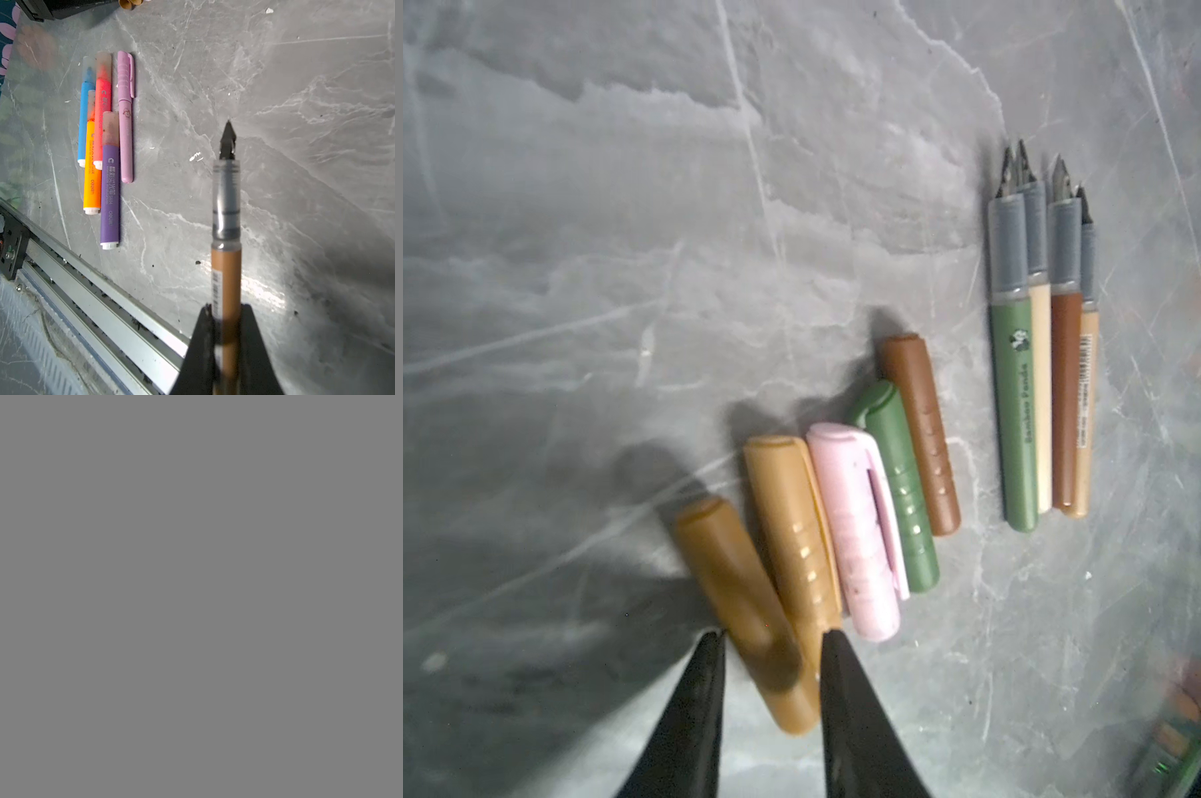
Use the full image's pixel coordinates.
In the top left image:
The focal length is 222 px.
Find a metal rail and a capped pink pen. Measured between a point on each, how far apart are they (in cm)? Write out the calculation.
Metal rail: pixel (98, 284), depth ≈ 22.1 cm
Capped pink pen: pixel (125, 116), depth ≈ 22.2 cm
Offset in the image plane ≈ 16.0 cm
Depth offset = 22.2 − 22.1 = 0.1 cm
Straight-line distance = √(offset in the image plane² + depth offset²) = √(16.0² + 0.1²) = 16.0 cm
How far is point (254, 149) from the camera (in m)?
0.153
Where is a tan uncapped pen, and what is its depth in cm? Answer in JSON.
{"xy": [226, 211], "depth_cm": 7.9}
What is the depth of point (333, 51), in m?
0.134
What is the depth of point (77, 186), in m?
0.273
